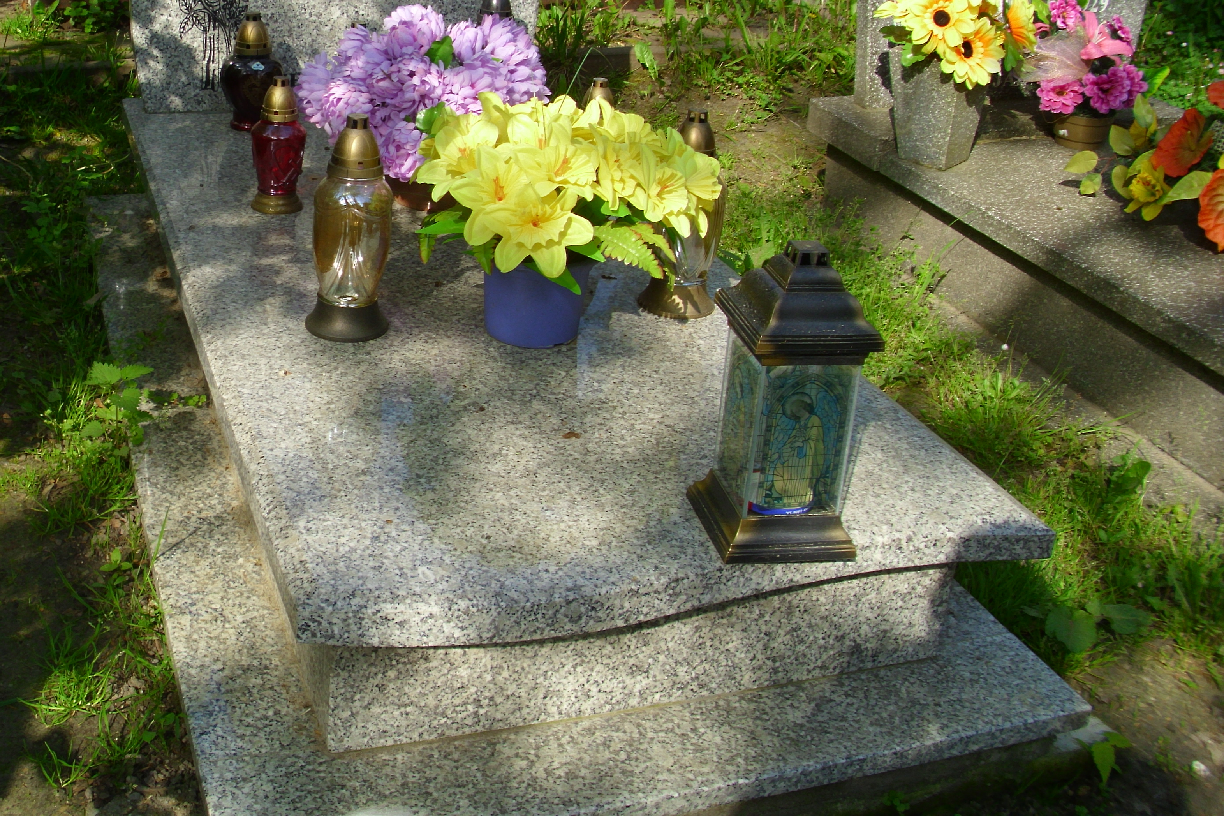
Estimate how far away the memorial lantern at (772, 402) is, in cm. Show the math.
Edge pixels: (805, 241), (760, 563)
Actual size ≈ 31.6 cm
Size in pixels = √((805 − 760)² + (563 − 241)²) = 325 px
Focal length ≈ 1430 px
Depth = focal length × actual size ÷ size in pixels = 1430 × 31.6 ÷ 325 = 139.0 cm
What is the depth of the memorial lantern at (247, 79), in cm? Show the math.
Edge pixels: (256, 12), (241, 130)
Actual size ≈ 23.8 cm
Size in pixels = √((256 − 241)² + (130 − 12)²) = 119 px
Depth = focal length × actual size ÷ size in pixels = 1430 × 23.8 ÷ 119 = 286.0 cm
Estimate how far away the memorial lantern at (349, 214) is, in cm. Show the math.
Edge pixels: (355, 113), (346, 341)
Actual size ≈ 29.2 cm
Size in pixels = √((355 − 346)² + (341 − 113)²) = 228 px
Depth = focal length × actual size ÷ size in pixels = 1430 × 29.2 ÷ 228 = 183.1 cm
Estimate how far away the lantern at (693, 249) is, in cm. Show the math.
Edge pixels: (704, 109), (655, 315)
Actual size ≈ 29.2 cm
Size in pixels = √((704 − 655)² + (315 − 109)²) = 212 px
Depth = focal length × actual size ÷ size in pixels = 1430 × 29.2 ÷ 212 = 197.0 cm
